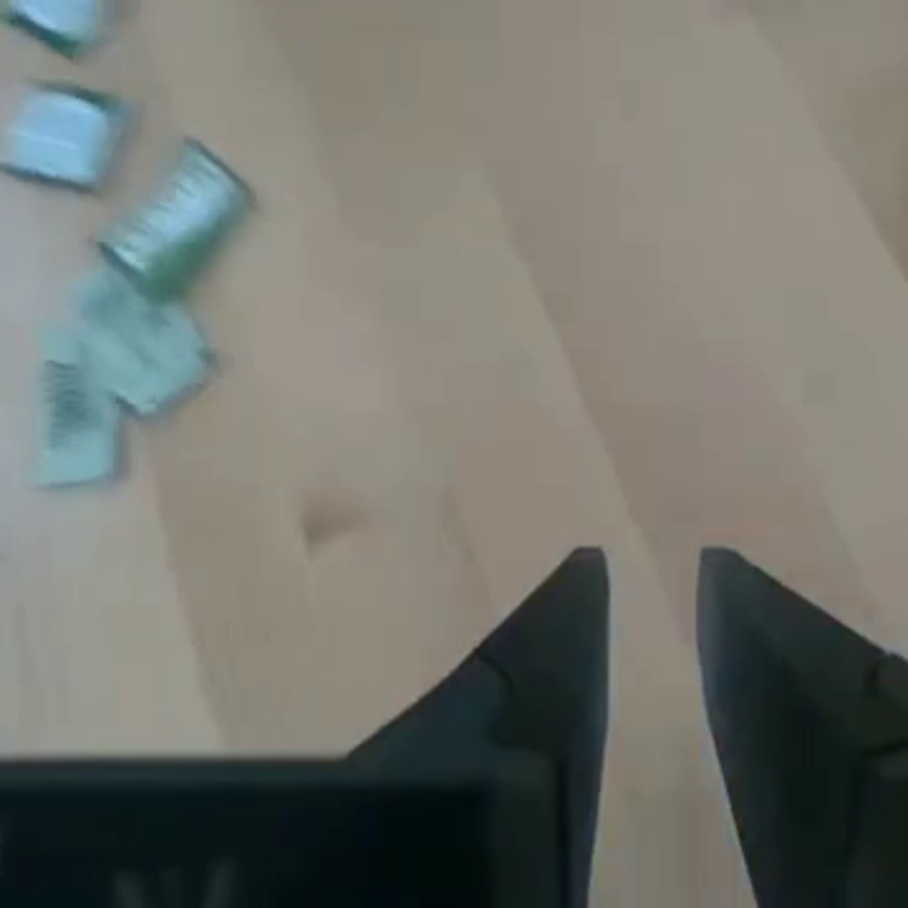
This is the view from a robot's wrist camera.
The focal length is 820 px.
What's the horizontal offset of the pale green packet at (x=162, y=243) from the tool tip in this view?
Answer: Left 15.2 cm
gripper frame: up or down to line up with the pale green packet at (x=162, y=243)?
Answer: Up
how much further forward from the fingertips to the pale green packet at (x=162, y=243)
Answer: 18.8 cm
